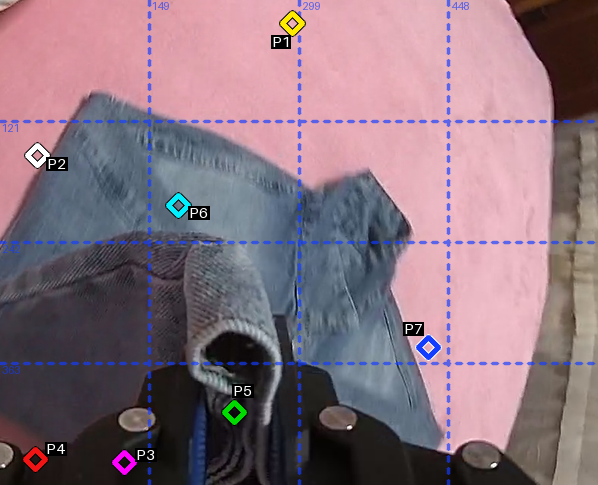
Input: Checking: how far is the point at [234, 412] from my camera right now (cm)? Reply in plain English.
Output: About 9.6 centimetres from the camera.
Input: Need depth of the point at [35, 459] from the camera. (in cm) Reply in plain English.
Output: It's about 7.0 centimetres away.
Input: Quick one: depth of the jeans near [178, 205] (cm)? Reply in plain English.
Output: The camera is 37.5 centimetres from the jeans near [178, 205].
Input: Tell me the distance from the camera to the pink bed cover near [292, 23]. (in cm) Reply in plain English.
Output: Approximately 55.5 centimetres.
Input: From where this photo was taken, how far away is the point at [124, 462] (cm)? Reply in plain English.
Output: Looks like 7.0 centimetres.
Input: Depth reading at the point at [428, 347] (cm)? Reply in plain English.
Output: 66.9 centimetres.
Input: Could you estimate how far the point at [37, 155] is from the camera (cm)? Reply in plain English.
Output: Around 32.5 centimetres.
